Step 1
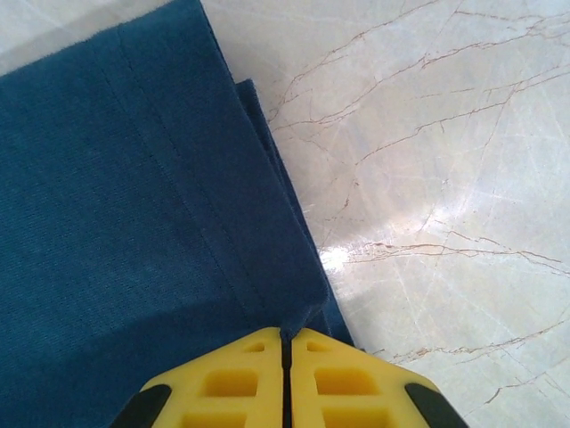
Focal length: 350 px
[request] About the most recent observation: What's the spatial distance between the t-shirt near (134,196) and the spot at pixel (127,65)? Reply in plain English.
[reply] 3.5 cm
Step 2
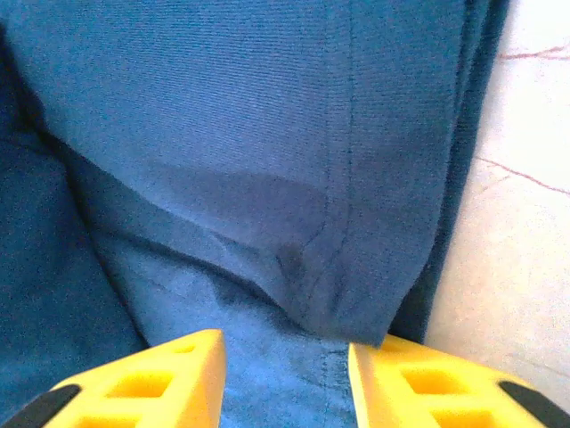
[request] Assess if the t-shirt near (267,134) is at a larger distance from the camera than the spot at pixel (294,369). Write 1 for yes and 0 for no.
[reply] 0
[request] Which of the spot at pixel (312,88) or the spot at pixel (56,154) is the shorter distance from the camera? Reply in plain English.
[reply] That's the spot at pixel (312,88).
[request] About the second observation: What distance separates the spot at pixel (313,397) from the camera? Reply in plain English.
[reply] Roughly 10.6 cm from the viewpoint.
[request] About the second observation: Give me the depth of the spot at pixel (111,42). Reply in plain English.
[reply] Looks like 9.7 cm.
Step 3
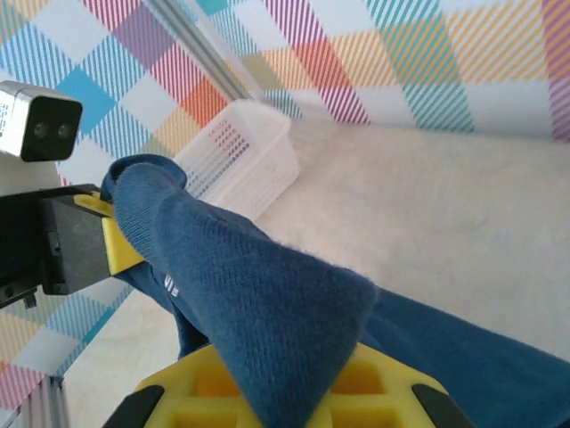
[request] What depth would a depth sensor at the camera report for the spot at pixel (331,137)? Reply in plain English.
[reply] It's about 63.6 cm away.
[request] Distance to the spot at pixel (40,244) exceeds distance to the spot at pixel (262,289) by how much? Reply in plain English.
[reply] Approximately 15.5 cm.
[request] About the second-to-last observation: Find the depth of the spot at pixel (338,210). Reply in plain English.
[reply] The depth is 7.8 cm.
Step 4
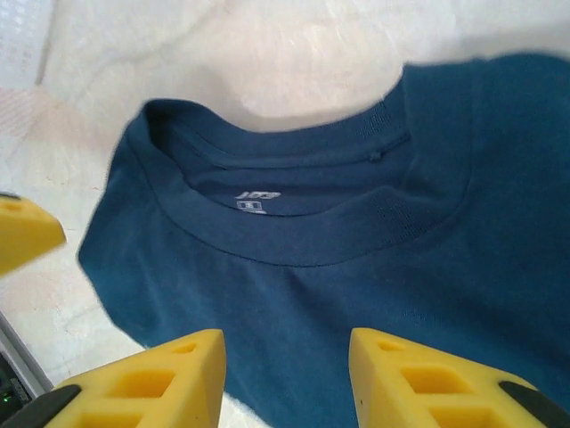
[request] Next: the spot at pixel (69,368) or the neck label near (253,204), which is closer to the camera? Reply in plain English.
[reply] Pretty sure it's the neck label near (253,204).
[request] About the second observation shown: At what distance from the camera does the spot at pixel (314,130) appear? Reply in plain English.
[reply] That's 7.5 cm.
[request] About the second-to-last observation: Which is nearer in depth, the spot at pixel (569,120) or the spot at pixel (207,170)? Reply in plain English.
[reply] the spot at pixel (569,120)
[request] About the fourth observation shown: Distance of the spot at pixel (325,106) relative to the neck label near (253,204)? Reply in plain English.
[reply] Roughly 6.8 cm in a straight line.
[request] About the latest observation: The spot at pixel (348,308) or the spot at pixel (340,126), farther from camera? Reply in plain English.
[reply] The spot at pixel (340,126), by depth.
